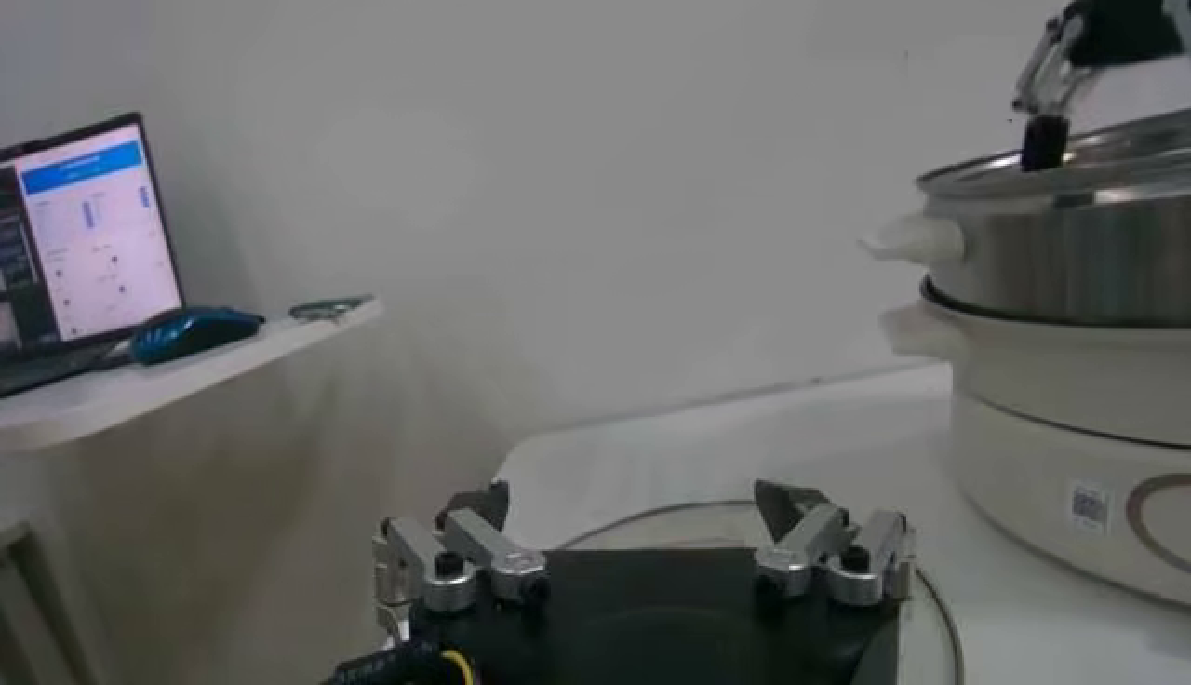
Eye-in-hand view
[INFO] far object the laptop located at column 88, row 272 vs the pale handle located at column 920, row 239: laptop
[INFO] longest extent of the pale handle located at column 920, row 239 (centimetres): 6.1
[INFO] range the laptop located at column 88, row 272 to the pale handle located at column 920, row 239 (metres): 0.862
